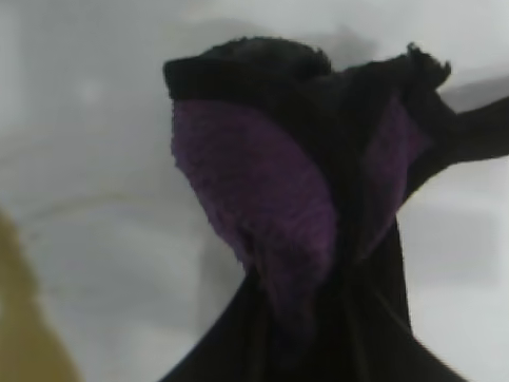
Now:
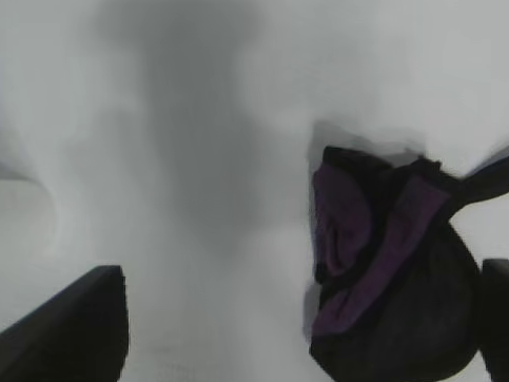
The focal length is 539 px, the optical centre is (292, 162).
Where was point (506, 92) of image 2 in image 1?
out of view
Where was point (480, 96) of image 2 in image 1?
[487, 198]
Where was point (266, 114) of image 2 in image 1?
[132, 230]
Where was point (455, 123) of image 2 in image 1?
[449, 243]
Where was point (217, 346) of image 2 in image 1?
out of view
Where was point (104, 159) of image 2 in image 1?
out of view
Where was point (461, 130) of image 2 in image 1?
[458, 253]
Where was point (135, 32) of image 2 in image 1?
out of view
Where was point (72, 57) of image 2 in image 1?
out of view
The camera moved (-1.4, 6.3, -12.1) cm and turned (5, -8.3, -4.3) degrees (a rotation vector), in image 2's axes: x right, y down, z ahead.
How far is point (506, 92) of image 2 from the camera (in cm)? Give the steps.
In image 1: out of view, so can't triangulate
Estimated depth ≈ 26.8 cm
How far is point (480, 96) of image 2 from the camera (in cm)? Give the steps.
In image 1: (487, 198)
Lens distortion: small
Corrected for the turn = (487, 198) rotated by (-5, 8.3, 4.3) degrees = (578, 269)
Shift in y = 269 − 96 = 173 px
Pixels from centre = 269 − 162 = 107 px
Depth = (focal length × move down − pixels from centre × move ahead) ÷ shift = (539 × 6.3 − 107 × (-12.1)) ÷ 173 = (3395.7 − (-1294.7)) ÷ 173 = 4690.4 ÷ 173 = 27.1 cm
